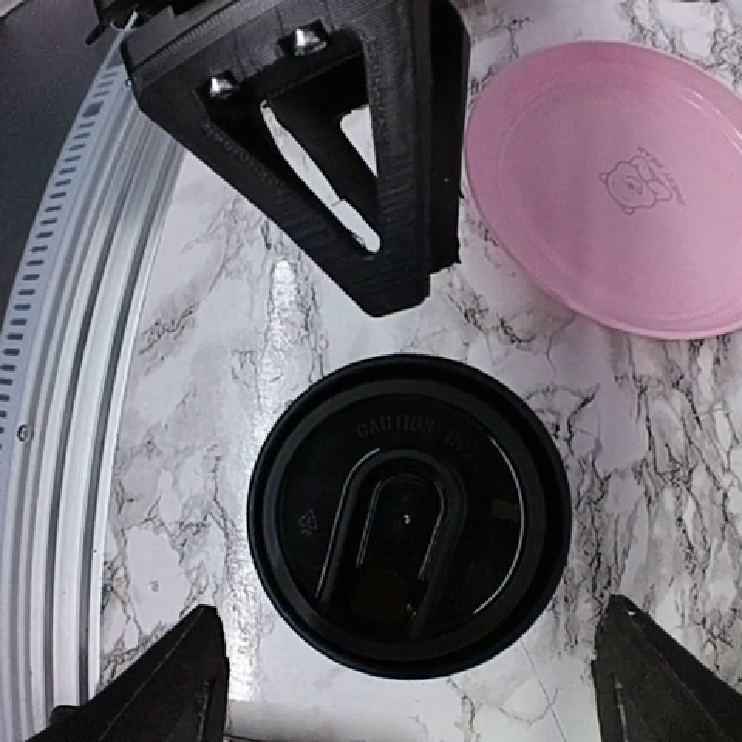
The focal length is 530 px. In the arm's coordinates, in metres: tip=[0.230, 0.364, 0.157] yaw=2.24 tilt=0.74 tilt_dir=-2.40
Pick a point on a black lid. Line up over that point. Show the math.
Black lid: pixel (410, 503)
Where the gripper would land: (419, 610)
Gap right in the image ≈ -0.001 m
Gap up in the image ≈ 0.028 m
Image right, in the arm's axes = (cos(yaw), sin(yaw)) = (cos(2.24), sin(2.24)) = (-0.620, 0.784)
Image up, in the arm's axes = (-sin(yaw), cos(yaw)) = (-0.784, -0.620)
Move = gap right × image right + gap up × image up = -0.001 × (-0.620, 0.784) + 0.028 × (-0.784, -0.620) = (-0.021, -0.018) m
New position = tip + move = (0.230, 0.364) + (-0.021, -0.018) = (0.209, 0.346) m
Length of the move = √((-0.021)² + (-0.018)²) = 0.028 m
Lined up before moving (within 0.02 m)? 0.028 ≥ 0.02, so no
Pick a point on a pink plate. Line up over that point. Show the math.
Pink plate: pixel (640, 192)
Where the gripper would land: (419, 610)
Gap right in the image ≈ 0.125 m
Gap up in the image ≈ 0.193 m
Image right, in the arm's axes = (cos(yaw), sin(yaw)) = (cos(2.24), sin(2.24)) = (-0.620, 0.784)
Image up, in the arm's axes = (-sin(yaw), cos(yaw)) = (-0.784, -0.620)
Move = gap right × image right + gap up × image up = 0.125 × (-0.620, 0.784) + 0.193 × (-0.784, -0.620) = (-0.229, -0.022) m
New position = tip + move = (0.230, 0.364) + (-0.229, -0.022) = (0.001, 0.342) m
Length of the move = √((-0.229)² + (-0.022)²) = 0.230 m
Lined up before moving (within 0.02 m)? 0.230 ≥ 0.02, so no
